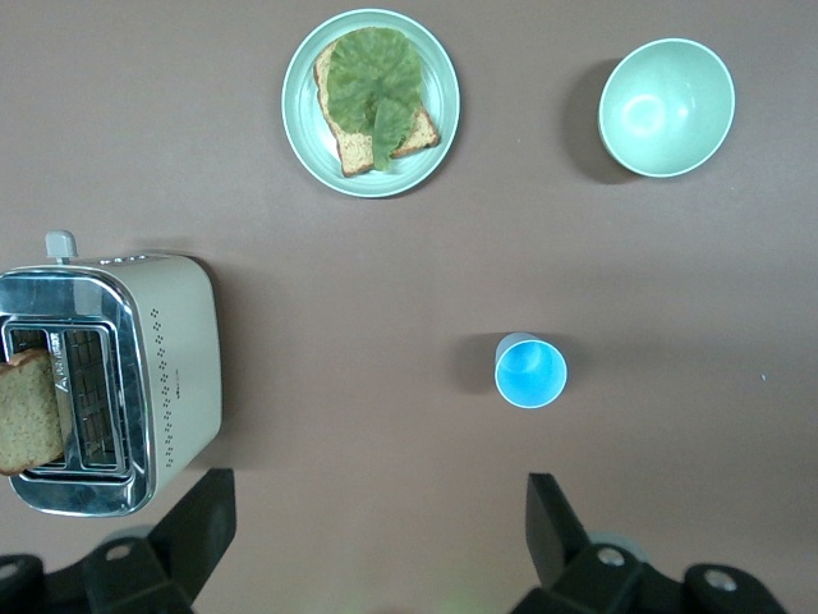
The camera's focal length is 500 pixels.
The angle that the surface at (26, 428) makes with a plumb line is 30°.
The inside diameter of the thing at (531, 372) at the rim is 6.9 cm.
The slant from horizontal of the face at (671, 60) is 57°.
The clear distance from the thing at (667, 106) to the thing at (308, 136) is 15.2 cm.
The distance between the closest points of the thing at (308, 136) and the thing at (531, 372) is 20.0 cm.
